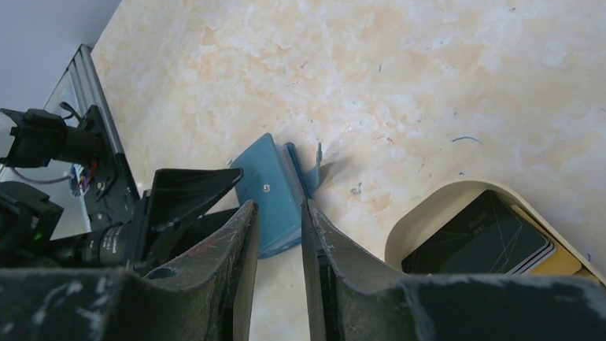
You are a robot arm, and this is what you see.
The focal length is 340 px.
### Would moving the gripper ahead by 4 centimetres carry its fingertips past the cards at <482, 240>?
yes

### To line up sideways with the tray at <427, 213>, should the gripper move to the left or to the right?
right

### Would moving the gripper left take it away from the cards at <482, 240>?
yes

### Moving the gripper 2.9 centimetres ahead, are its fingertips carried past the tray at <427, 213>?
no

